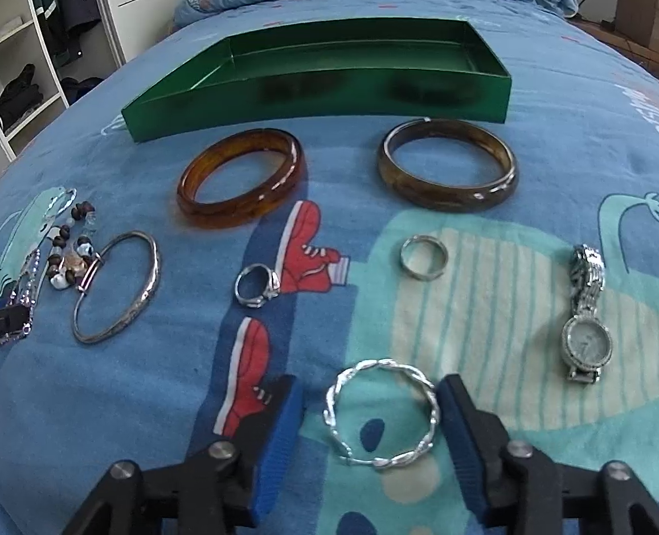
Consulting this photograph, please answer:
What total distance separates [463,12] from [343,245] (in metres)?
0.718

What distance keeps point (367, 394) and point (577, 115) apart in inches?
10.26

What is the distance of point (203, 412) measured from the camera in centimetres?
11.3

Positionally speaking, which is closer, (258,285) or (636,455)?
(636,455)

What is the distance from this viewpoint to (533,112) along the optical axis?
0.207 m

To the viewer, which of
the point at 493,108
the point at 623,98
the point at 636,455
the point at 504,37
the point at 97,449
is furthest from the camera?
the point at 504,37

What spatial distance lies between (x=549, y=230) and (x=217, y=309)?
15.1cm

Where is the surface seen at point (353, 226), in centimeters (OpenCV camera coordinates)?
(1.0, -1.8, 15.4)

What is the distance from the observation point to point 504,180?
148 mm

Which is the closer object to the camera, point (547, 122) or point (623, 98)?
point (547, 122)

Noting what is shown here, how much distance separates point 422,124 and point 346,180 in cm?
6.1

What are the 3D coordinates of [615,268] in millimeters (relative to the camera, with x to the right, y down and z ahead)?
(127, -2, 118)

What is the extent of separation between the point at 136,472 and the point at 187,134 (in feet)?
0.813

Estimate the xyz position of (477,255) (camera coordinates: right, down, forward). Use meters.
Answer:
(0.061, -0.006, 0.135)

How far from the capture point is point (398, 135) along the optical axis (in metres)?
0.184

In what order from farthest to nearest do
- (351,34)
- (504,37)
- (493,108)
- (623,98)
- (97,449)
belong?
(504,37) → (351,34) → (623,98) → (493,108) → (97,449)

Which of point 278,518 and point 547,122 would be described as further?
point 547,122

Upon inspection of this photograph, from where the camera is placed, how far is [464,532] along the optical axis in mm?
75

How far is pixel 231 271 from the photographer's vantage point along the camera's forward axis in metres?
0.151

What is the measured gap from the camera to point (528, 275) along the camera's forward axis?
0.125 meters

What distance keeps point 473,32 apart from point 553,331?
31.7 centimetres

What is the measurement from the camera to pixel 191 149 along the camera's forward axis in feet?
0.754

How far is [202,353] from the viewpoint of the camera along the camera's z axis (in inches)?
5.07
